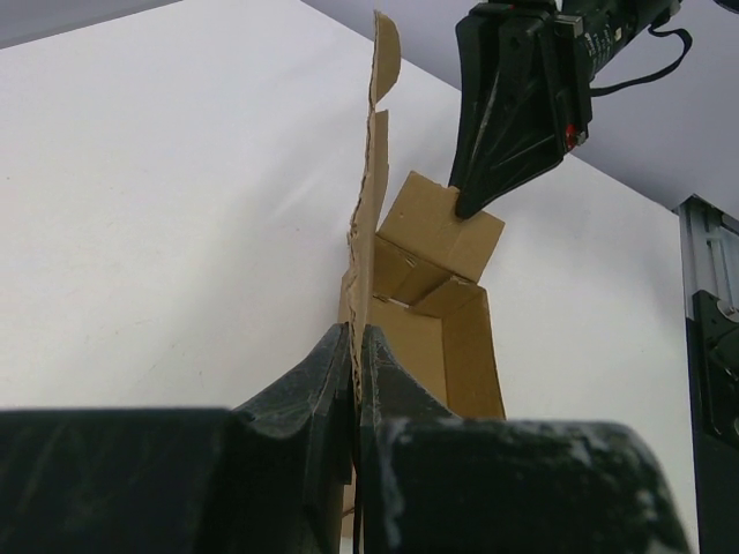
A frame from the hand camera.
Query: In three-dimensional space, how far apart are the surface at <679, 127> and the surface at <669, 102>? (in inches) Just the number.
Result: 1.5
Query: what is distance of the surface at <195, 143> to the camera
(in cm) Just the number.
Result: 40.8
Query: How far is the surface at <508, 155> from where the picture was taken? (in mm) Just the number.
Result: 298
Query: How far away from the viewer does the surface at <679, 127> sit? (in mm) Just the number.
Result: 592
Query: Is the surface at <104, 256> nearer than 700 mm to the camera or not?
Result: Yes
